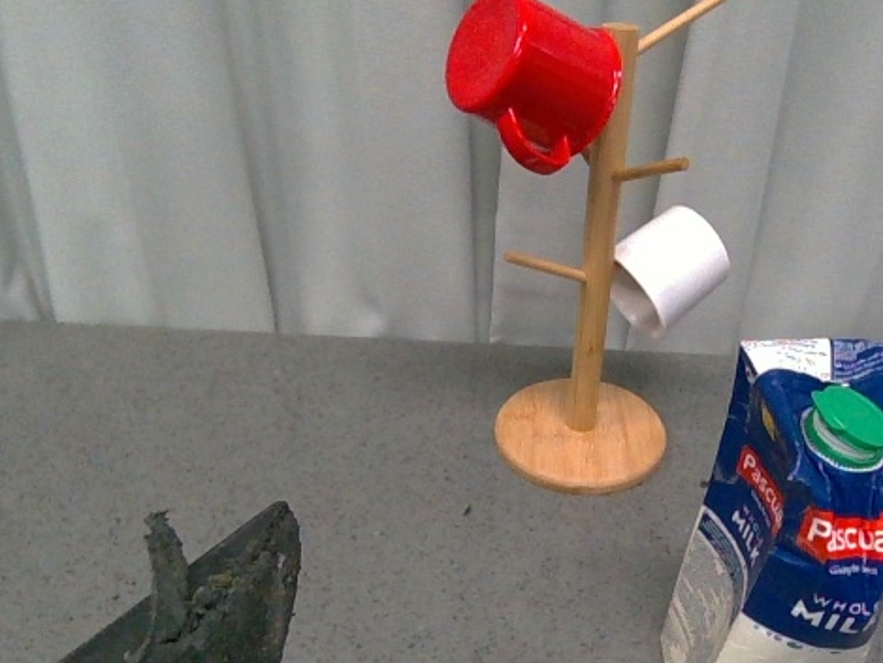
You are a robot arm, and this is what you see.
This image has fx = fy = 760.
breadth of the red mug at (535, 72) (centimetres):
9.3
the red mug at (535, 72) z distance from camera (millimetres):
374
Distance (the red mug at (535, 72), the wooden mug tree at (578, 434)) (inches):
10.9
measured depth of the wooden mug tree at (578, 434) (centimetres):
57.1
